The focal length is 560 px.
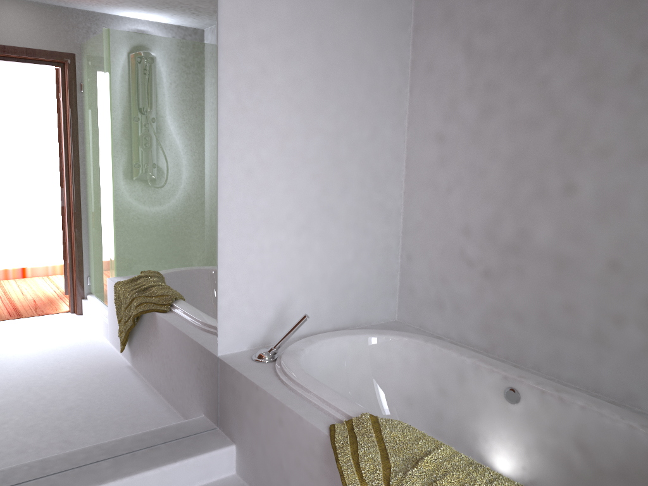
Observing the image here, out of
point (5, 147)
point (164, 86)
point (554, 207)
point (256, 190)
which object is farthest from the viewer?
point (256, 190)

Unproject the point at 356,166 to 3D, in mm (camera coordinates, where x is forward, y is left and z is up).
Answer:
(2703, -157, 367)

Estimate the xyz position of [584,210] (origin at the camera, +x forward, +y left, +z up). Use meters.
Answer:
(2.12, -0.98, 0.12)

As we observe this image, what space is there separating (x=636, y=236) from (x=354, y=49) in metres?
1.44

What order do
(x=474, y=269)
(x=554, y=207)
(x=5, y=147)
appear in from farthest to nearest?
1. (x=474, y=269)
2. (x=554, y=207)
3. (x=5, y=147)

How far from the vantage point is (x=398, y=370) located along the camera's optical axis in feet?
8.64

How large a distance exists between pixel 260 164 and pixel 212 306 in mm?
631

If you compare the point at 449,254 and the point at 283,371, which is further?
the point at 449,254

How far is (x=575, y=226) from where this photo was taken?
2154 millimetres

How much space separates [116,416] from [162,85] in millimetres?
1273

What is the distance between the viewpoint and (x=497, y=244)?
245 centimetres

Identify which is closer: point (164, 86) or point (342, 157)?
point (164, 86)

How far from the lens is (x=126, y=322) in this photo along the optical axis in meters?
2.14

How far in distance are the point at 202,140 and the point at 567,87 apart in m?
1.42

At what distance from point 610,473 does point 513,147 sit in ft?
4.19

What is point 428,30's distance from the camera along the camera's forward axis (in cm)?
269

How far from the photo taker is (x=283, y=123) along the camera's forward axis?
2.43 m

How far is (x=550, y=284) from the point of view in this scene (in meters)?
2.26

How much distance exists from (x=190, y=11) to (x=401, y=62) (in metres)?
1.11

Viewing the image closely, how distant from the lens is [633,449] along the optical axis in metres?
1.82

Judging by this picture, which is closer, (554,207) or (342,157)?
(554,207)

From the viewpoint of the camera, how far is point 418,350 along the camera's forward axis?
2.59 m

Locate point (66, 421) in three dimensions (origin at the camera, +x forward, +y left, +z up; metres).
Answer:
(2.06, 0.95, -0.66)
